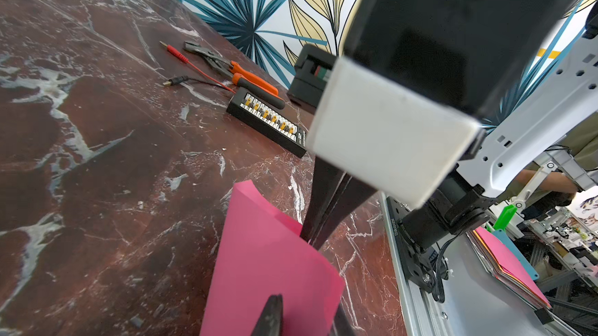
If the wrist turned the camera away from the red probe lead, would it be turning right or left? Right.
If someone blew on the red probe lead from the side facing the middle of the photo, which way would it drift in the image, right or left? Left.
